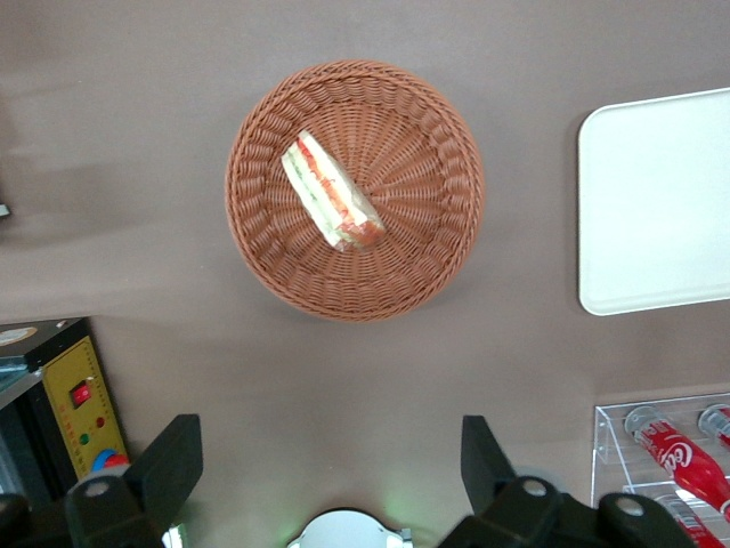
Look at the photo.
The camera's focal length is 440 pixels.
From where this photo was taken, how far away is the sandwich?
Maybe 45 cm.
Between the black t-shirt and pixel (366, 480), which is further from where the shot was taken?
I can't find the black t-shirt in this picture.
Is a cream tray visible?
yes
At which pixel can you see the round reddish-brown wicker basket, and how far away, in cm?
(422, 228), 55 cm
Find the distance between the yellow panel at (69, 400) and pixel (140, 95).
approx 38 cm
